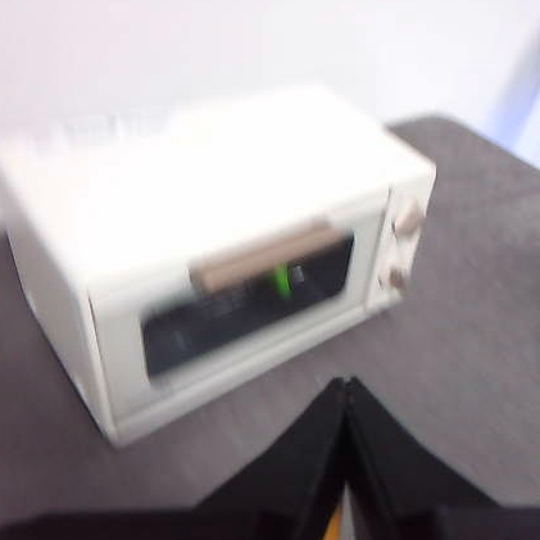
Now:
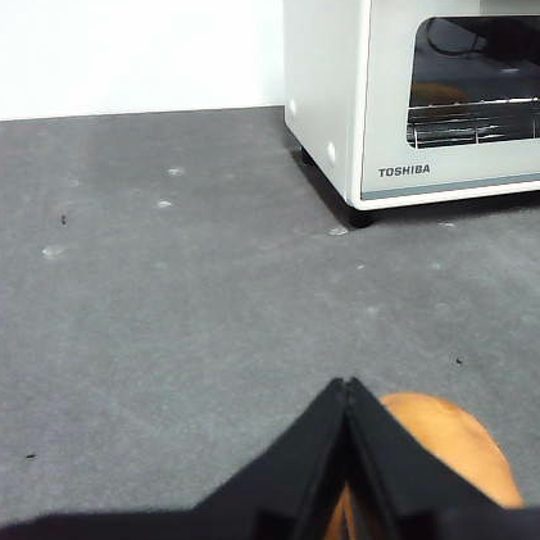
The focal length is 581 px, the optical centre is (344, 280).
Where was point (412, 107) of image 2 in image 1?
[147, 357]
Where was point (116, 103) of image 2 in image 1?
out of view
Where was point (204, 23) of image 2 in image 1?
out of view
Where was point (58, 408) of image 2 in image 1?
out of view
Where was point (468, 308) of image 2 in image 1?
hidden
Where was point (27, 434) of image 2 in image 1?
out of view
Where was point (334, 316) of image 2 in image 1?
out of view
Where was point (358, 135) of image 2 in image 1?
[102, 389]
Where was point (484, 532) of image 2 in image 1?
on the gripper
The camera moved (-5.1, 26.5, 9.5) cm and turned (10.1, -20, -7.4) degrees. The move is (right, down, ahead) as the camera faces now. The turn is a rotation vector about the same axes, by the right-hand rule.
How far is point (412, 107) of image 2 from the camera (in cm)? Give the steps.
Same point in image 1: (147, 357)
Lens distortion: small
Corrected for the turn = (147, 357) rotated by (-10.1, 20, 7.4) degrees = (339, 445)
Disparity in y = 445 − 107 = 338 px
Pixels from centre = 445 − 280 = 165 px
Depth = (focal length × move down − pixels from centre × move ahead) ÷ disparity = (581 × 26.5 − 165 × 9.5) ÷ 338 = (15396.5 − 1567.5) ÷ 338 = 13829 ÷ 338 = 40.9 cm
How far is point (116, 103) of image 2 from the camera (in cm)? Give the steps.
Same point in image 1: out of view, so can't triangulate
Estimated depth ≈ 69.7 cm
